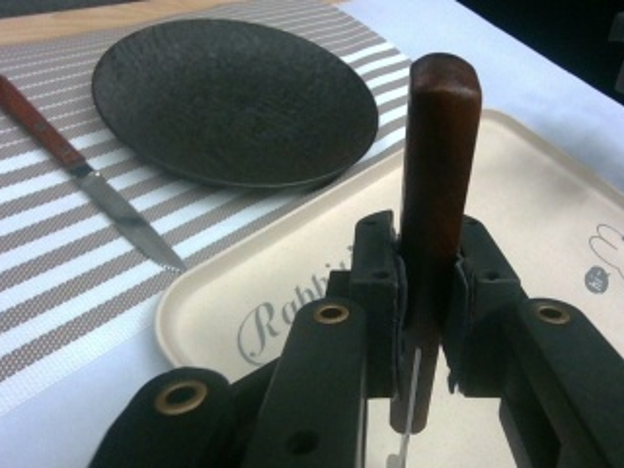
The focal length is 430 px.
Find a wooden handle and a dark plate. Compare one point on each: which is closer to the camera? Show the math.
Wooden handle: pixel (447, 96), depth ~ 7.1 cm
Dark plate: pixel (231, 102), depth ~ 33.7 cm
Compare the depths: 7.1 < 33.7
Answer: wooden handle
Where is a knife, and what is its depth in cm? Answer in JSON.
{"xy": [131, 223], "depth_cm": 25.3}
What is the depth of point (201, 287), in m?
0.24
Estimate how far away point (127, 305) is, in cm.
22.5
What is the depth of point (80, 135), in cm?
28.5
